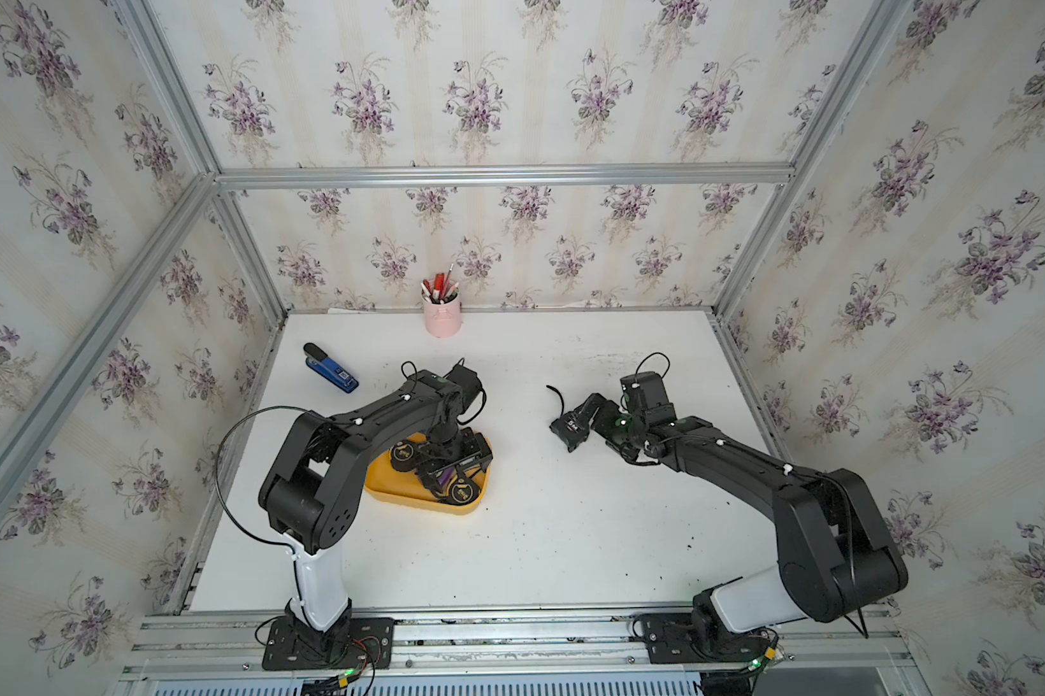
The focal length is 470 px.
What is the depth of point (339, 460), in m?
0.49
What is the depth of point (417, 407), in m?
0.62
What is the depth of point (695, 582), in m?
0.81
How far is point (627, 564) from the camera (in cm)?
83.3
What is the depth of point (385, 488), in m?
0.93
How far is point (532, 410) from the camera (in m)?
1.03
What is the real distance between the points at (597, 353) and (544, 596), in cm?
56.5
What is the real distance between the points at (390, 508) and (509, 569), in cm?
24.8
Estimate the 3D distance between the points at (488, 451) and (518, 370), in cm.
31.9
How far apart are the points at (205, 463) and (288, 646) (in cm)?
41.5
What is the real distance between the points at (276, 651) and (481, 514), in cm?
39.4
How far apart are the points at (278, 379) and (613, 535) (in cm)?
80.9
